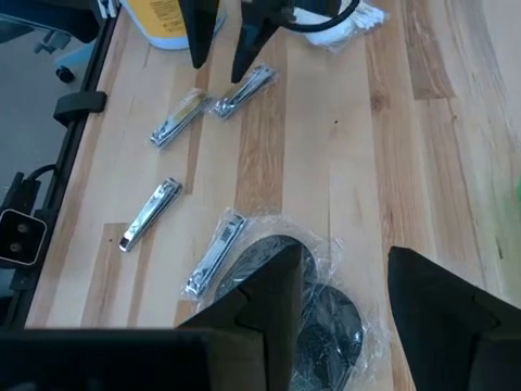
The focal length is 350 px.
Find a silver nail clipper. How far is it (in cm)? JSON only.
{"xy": [167, 190], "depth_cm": 33.6}
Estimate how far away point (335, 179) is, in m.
0.330
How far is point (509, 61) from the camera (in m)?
0.358
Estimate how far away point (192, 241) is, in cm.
32.3
